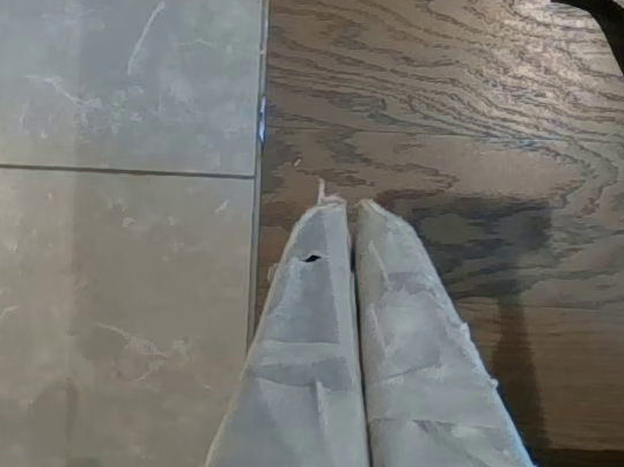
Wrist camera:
Seen from the camera, point (335,169) lies at a depth of 55.6 centimeters.
Between point (316,140) and point (64,430), the distance is 29.1 centimeters.
Measured point to point, point (335,169) and point (329,183) are 1.1 centimeters apart.
From the lens, point (124,80) is about 55.1 centimeters away.
